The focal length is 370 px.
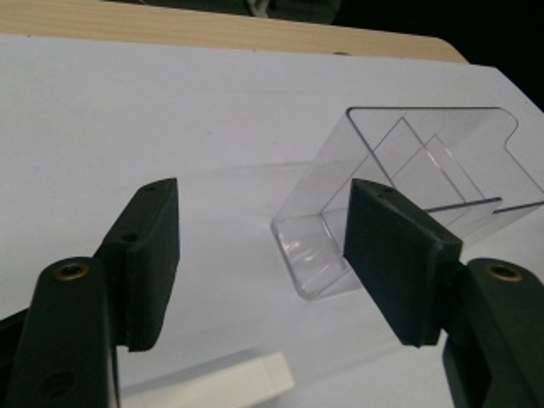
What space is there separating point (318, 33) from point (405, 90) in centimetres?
14.0

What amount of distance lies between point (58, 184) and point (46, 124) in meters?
0.05

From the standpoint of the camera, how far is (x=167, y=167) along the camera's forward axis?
25.0 centimetres

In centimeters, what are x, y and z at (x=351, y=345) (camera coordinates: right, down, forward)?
(4.6, 8.4, 22.4)

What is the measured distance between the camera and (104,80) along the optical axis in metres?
0.28

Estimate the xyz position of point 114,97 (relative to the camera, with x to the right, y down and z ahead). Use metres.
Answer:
(-0.119, -0.080, 0.269)

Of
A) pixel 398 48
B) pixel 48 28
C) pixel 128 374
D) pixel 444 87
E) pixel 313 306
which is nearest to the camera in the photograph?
pixel 128 374

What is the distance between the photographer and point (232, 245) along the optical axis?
9.20 inches

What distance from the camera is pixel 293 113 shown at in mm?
332

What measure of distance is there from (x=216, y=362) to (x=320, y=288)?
7.8 cm

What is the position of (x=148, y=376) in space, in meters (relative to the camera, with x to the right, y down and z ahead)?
(-0.060, 0.084, 0.174)

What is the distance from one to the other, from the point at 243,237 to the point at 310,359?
0.272 feet

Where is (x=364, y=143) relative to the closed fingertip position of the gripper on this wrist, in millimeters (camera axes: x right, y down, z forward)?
(43, -35, 59)

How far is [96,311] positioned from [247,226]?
0.613ft

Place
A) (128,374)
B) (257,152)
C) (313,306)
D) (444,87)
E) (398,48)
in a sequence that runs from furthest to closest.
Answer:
(398,48) → (444,87) → (257,152) → (313,306) → (128,374)

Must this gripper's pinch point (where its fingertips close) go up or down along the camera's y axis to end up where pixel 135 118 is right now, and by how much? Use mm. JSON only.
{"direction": "up", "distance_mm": 71}

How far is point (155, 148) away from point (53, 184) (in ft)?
0.23

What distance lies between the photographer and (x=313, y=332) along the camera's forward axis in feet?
0.72

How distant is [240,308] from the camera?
21.1cm

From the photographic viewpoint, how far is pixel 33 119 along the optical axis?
0.762ft

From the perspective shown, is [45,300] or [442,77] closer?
[45,300]

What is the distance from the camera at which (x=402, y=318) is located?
0.284 ft

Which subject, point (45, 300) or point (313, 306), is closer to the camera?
point (45, 300)

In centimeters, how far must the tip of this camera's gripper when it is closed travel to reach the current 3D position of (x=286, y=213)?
13.1

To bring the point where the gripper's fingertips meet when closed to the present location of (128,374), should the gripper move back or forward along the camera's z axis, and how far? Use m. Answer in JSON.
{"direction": "forward", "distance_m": 0.057}

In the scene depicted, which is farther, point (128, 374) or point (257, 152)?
point (257, 152)

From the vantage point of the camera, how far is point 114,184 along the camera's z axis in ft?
0.75
